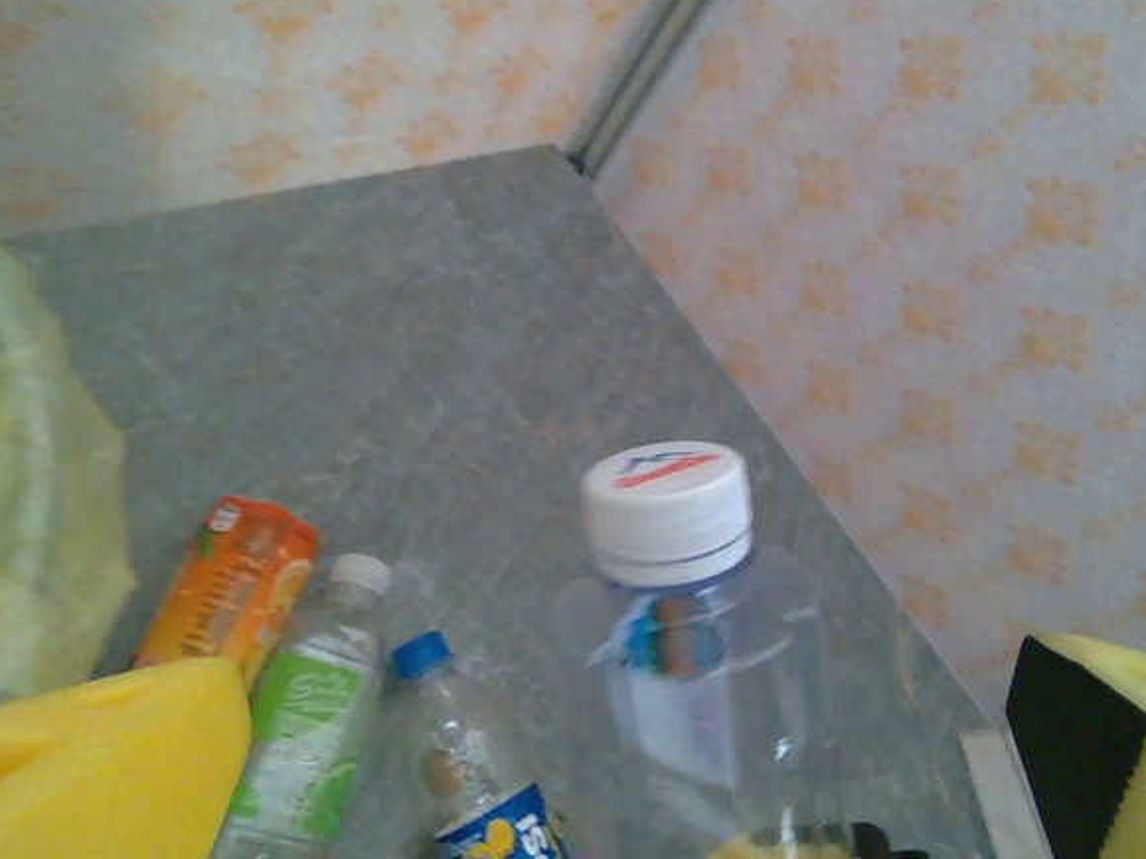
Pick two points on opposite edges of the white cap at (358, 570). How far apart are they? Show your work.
Physical size ≈ 3.1 cm
Edges: (334, 564), (389, 579)
Size in pixels = √((389 − 334)² + (579 − 564)²) = 57 px
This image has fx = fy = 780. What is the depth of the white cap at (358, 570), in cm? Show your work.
Depth = focal length × physical size ÷ size in pixels = 780 × 3.1 ÷ 57 = 42.4 cm
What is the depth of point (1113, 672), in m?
0.078
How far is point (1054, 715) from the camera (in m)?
0.084
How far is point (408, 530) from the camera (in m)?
0.498
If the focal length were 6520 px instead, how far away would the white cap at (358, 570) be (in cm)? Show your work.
Depth = focal length × physical size ÷ size in pixels = 6520 × 3.1 ÷ 57 = 354.6 cm
